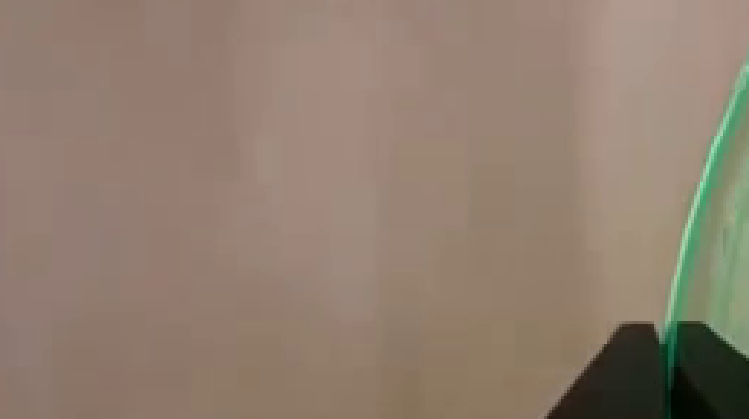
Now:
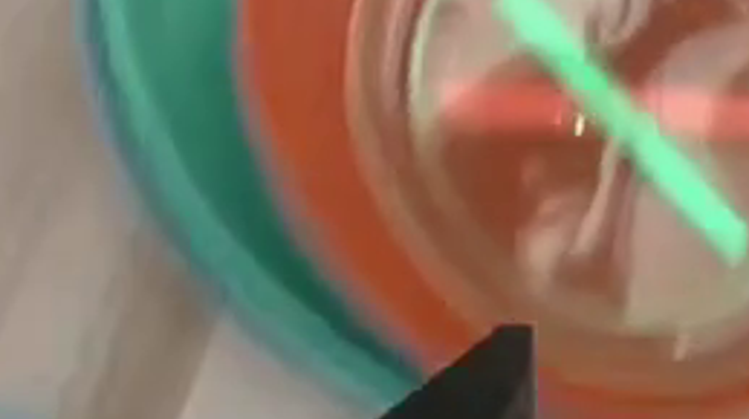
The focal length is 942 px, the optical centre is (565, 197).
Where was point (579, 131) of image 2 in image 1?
out of view
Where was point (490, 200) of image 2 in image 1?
out of view
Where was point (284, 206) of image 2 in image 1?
out of view
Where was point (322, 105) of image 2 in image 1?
out of view
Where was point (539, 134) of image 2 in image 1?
out of view
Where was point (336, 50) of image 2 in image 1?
out of view
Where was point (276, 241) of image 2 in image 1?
out of view
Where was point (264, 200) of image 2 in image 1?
out of view
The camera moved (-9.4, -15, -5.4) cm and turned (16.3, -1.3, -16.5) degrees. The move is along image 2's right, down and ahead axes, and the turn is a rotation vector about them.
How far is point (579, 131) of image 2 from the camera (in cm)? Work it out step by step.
In image 1: out of view, so can't triangulate
Depth: about 23.8 cm
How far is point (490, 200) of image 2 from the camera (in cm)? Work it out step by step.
In image 1: out of view, so can't triangulate
Depth: about 22.1 cm
